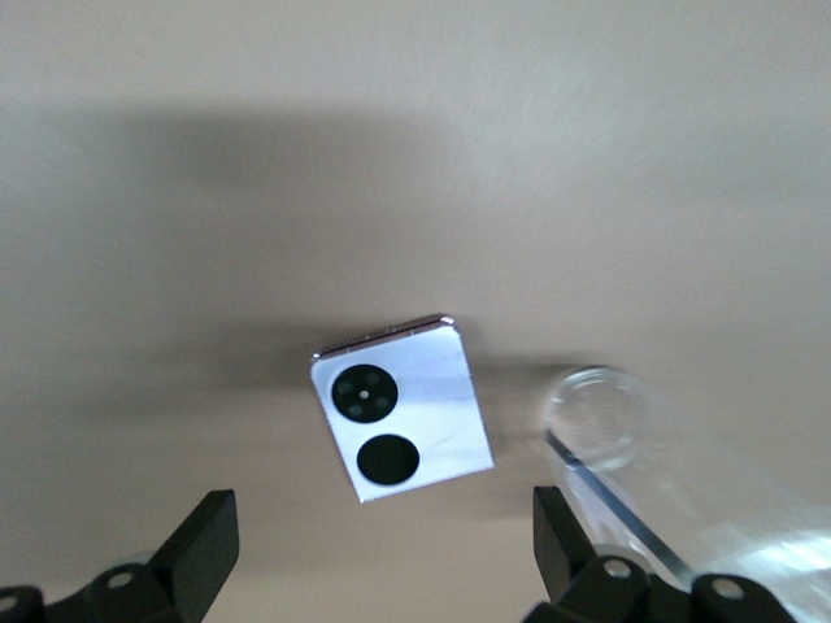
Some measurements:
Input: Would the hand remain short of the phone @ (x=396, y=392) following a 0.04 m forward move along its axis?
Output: yes
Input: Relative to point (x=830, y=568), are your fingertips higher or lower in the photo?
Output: higher
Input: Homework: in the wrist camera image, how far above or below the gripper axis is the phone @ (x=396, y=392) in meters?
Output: 0.011 m up
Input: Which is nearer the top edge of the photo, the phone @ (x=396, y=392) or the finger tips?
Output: the phone @ (x=396, y=392)
